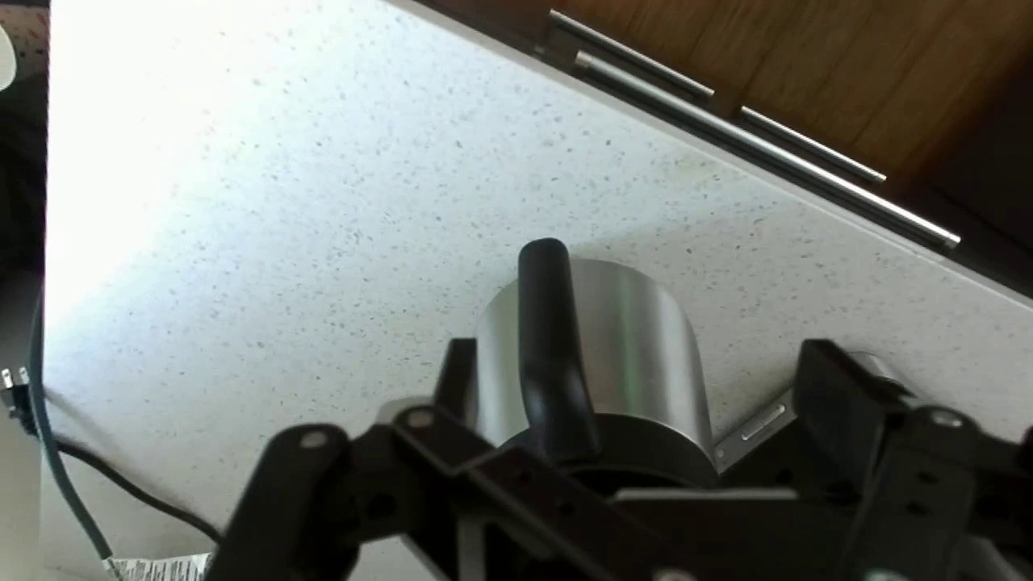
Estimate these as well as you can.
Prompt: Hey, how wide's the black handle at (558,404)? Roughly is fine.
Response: I'd put it at 3 cm.

